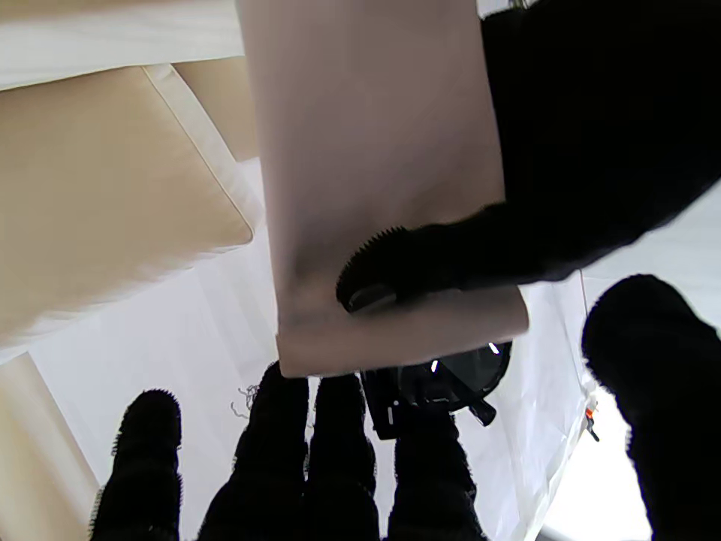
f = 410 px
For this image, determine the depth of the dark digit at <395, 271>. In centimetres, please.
Roughly 12.0 centimetres.
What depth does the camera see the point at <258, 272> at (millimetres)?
Looks like 525 millimetres.
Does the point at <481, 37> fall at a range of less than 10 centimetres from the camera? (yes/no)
no
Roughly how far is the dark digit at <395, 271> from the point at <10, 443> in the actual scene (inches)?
The distance is about 17.2 inches.
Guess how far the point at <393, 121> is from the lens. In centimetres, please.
14.4 centimetres, roughly.
